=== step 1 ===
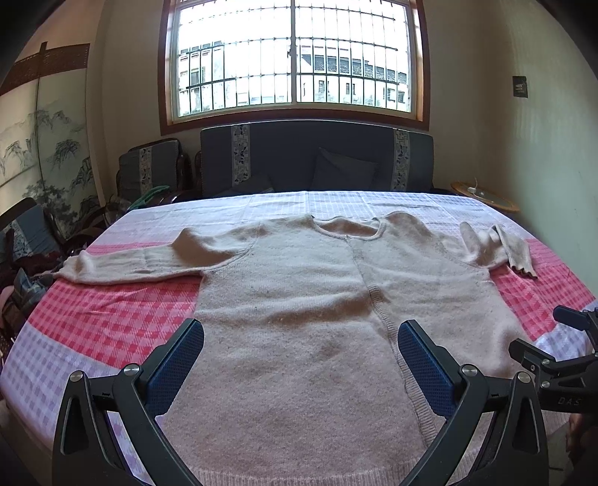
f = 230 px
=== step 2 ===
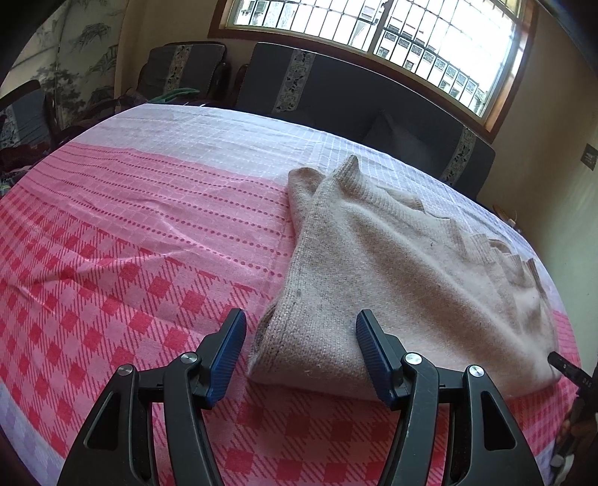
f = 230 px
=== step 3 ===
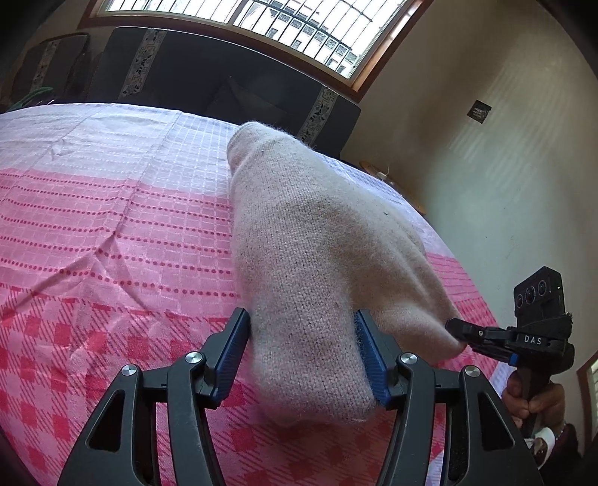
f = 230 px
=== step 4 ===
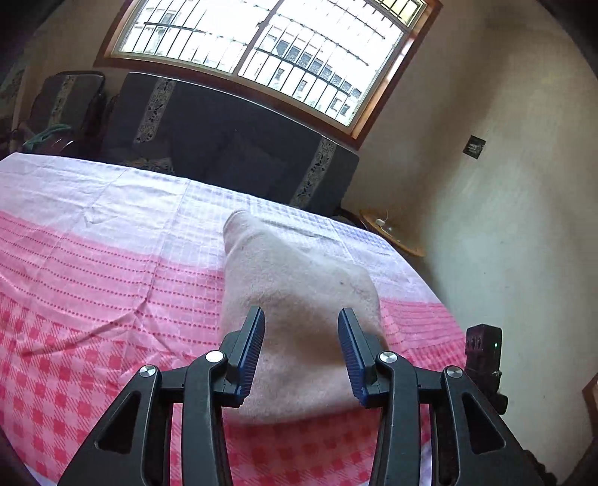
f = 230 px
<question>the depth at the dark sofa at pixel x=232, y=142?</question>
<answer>~3.3 ft</answer>
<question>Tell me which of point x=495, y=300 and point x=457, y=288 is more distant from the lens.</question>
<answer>Point x=457, y=288</answer>
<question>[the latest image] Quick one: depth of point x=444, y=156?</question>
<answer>~4.9 ft</answer>
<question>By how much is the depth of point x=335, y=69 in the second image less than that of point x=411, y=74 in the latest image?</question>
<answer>1.0 ft</answer>
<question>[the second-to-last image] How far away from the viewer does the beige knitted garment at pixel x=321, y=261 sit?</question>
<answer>~0.4 ft</answer>
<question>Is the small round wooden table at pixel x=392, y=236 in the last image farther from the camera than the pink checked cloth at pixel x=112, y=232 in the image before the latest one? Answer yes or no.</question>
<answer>Yes</answer>
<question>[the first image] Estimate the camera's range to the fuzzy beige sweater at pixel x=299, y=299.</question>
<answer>~0.9 ft</answer>
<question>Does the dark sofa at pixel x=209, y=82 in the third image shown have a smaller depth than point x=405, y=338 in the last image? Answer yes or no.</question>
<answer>No</answer>
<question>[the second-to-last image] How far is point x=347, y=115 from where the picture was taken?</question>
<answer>~3.8 ft</answer>
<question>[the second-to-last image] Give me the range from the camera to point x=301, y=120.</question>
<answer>~3.6 ft</answer>
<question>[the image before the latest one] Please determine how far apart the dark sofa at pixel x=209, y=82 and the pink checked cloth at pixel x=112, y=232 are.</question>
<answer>~3.5 ft</answer>
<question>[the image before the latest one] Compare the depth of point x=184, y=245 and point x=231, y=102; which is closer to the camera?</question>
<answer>Point x=184, y=245</answer>
